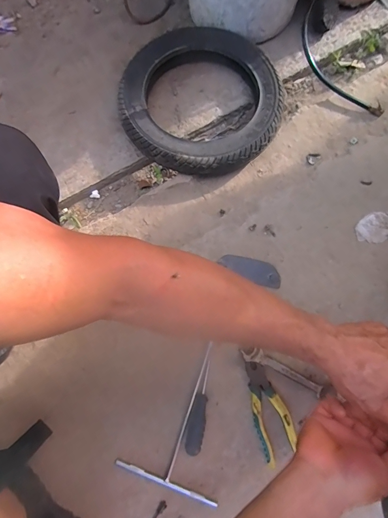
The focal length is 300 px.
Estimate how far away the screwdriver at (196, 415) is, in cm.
53.8
